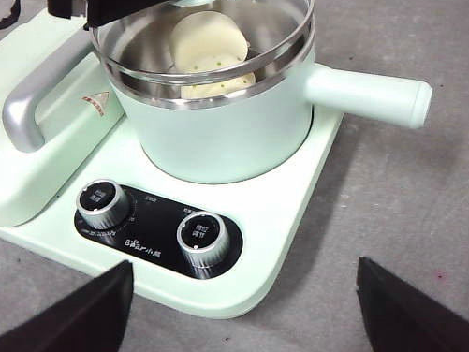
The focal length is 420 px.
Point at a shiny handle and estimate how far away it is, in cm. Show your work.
Location: (22, 130)
Edges: (13, 145), (65, 42)
Size in the image = √((65 − 13)² + (145 − 42)²) = 115 px
Physical size ≈ 9.3 cm
Distance from the camera = focal length × physical size / size in the image = 420 × 9.3 / 115 = 34.0 cm
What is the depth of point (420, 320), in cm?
8.5
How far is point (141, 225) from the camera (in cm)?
30.9
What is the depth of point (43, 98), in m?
0.345
